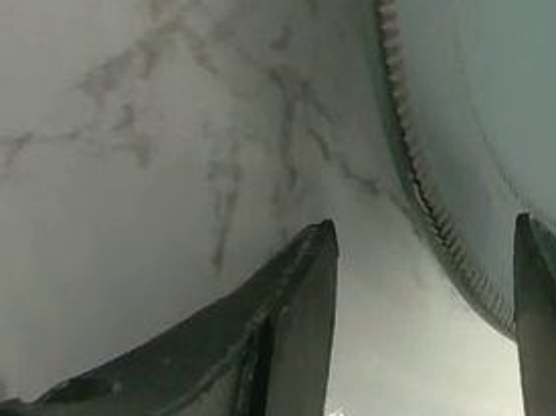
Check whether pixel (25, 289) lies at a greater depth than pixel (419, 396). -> No
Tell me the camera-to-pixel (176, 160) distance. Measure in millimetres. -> 133 millimetres
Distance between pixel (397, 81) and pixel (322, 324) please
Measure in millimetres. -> 41 millimetres
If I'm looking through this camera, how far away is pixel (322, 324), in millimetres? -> 128 millimetres
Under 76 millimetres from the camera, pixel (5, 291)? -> No
